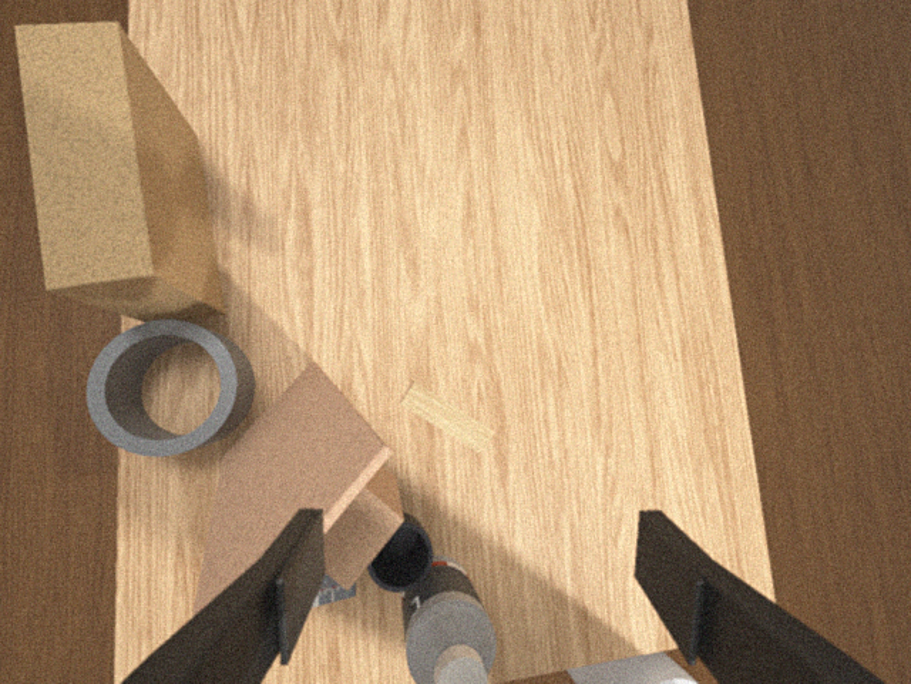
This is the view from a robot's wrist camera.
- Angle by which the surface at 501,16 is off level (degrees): 0°
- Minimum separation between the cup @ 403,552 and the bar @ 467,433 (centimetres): 7cm
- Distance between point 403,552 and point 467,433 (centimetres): 11cm
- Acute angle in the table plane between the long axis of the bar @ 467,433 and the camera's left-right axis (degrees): 32°
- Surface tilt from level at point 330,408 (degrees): 70°
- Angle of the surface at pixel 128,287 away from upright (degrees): 0°
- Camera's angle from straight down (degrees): 12°
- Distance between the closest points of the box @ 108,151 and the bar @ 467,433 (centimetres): 17cm
